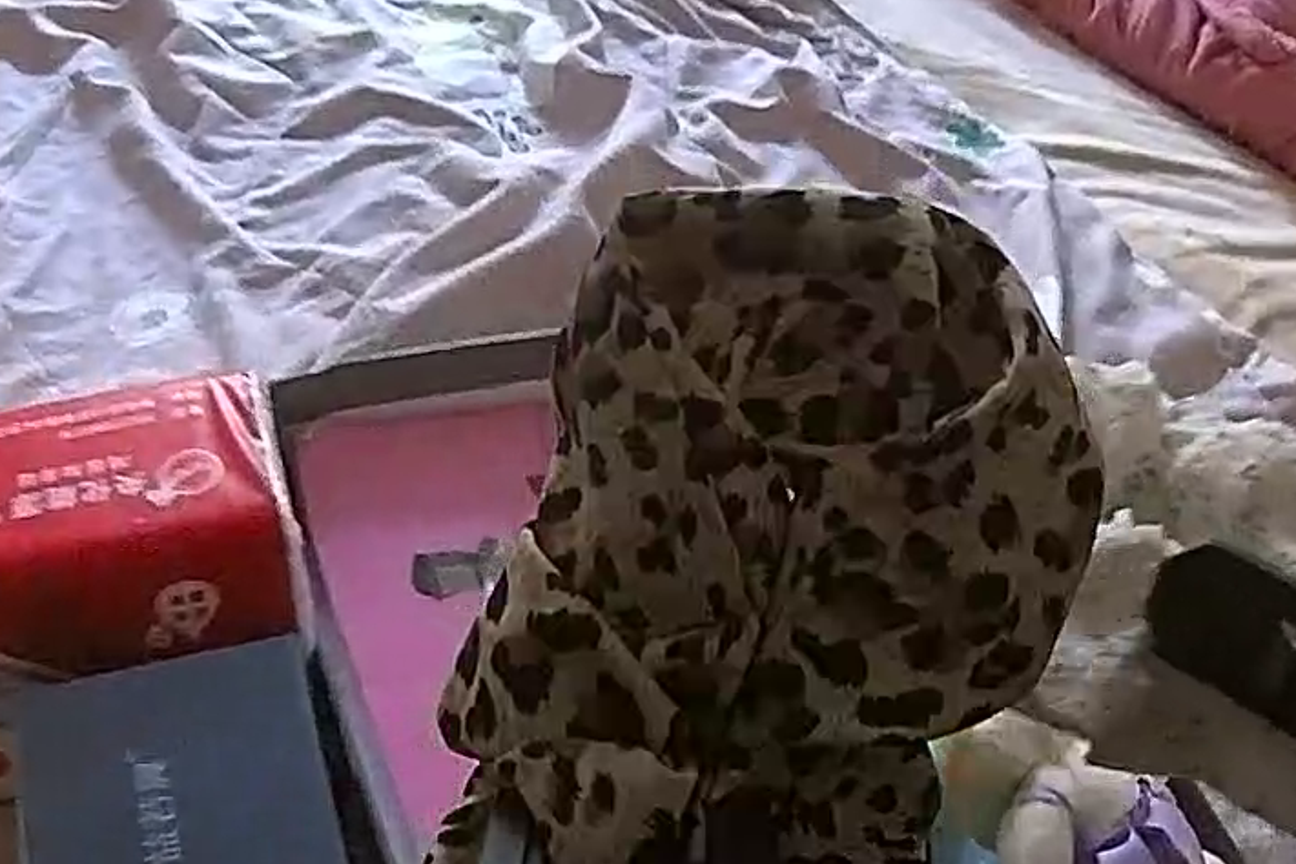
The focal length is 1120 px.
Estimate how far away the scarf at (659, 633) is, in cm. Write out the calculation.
Physical span ~ 5.2 cm
Endpoints: (496, 580), (957, 730)
Apparent span = sqrt((957 - 496)**2 + (730 - 580)**2) = 485 px
Depth = focal length * physical span / apparent span = 1120 * 5.2 / 485 = 12.0 cm
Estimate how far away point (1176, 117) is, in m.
0.757
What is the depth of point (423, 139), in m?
0.501
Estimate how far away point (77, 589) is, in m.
0.238
